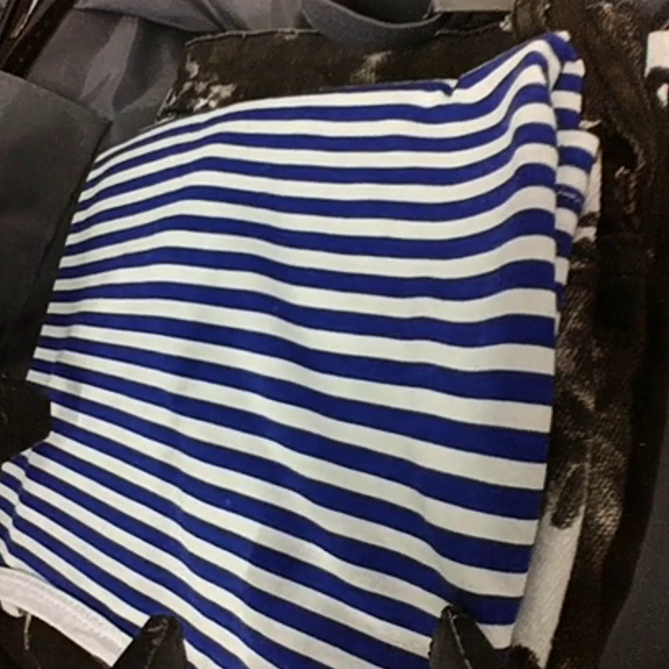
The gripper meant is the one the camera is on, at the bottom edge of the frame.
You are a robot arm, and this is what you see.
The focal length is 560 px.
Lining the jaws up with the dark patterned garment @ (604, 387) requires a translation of 57mm right and 38mm up.
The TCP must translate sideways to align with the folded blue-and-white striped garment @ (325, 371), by 4mm right.
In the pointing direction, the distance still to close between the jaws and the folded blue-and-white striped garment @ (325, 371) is 48mm.
